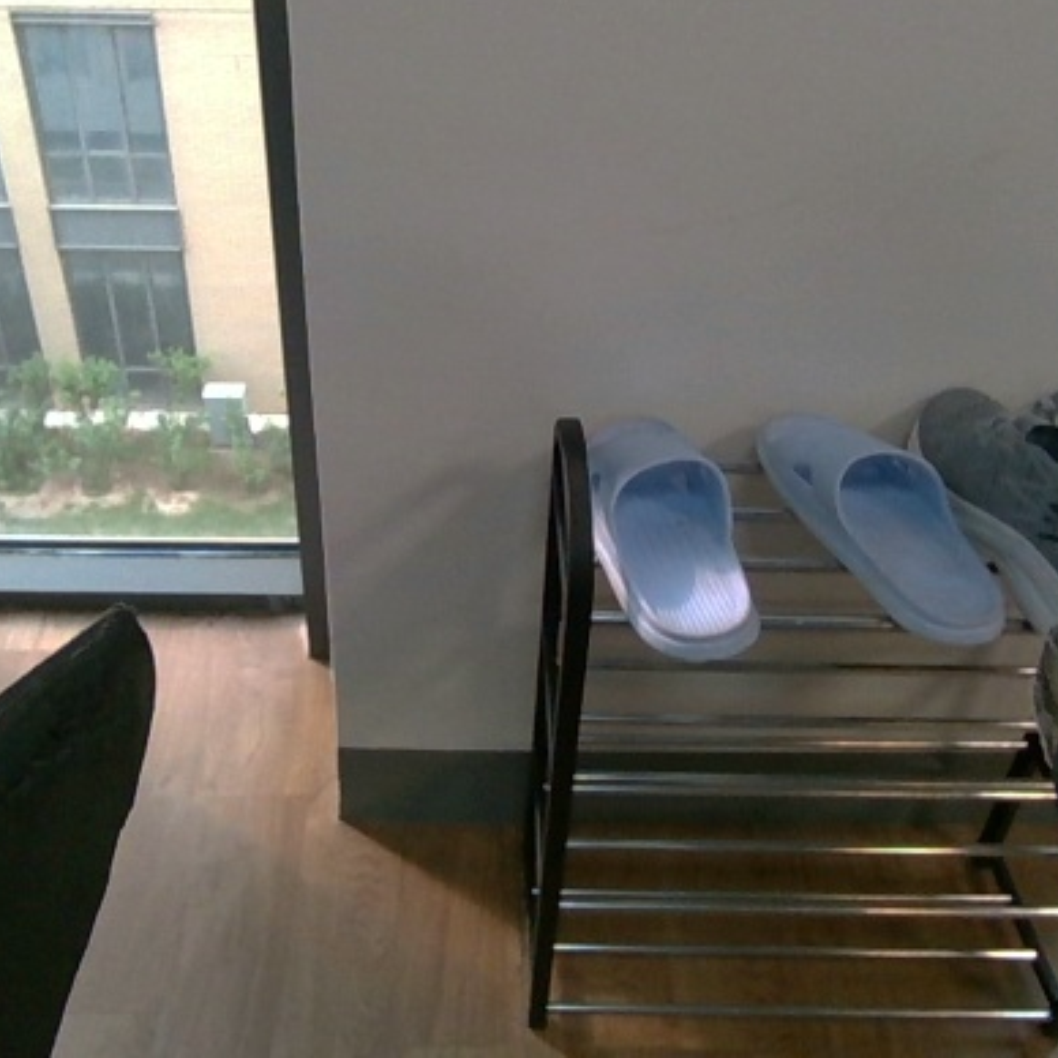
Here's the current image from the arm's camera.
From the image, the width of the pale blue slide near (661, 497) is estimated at 9 centimetres.
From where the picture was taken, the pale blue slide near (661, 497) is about 72 centimetres away.
